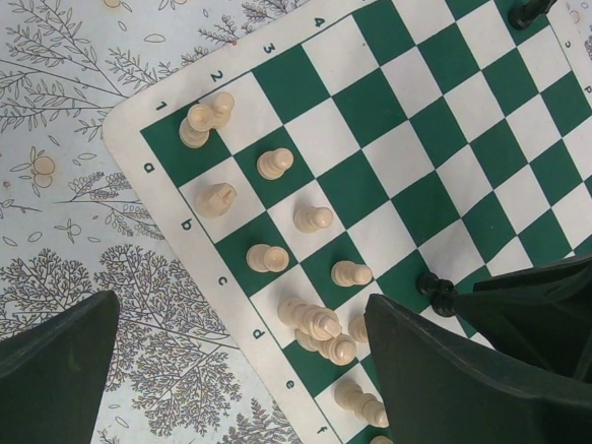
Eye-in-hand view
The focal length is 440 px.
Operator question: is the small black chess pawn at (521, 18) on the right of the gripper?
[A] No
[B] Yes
[B] Yes

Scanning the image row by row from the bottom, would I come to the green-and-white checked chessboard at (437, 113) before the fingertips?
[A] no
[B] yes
[A] no

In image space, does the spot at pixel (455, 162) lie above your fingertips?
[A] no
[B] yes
[B] yes

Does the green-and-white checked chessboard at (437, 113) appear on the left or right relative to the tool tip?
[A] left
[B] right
[B] right

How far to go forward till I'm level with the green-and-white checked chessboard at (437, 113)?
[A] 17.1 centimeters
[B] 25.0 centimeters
[A] 17.1 centimeters

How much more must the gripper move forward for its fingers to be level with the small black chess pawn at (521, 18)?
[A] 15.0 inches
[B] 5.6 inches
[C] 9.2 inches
[C] 9.2 inches

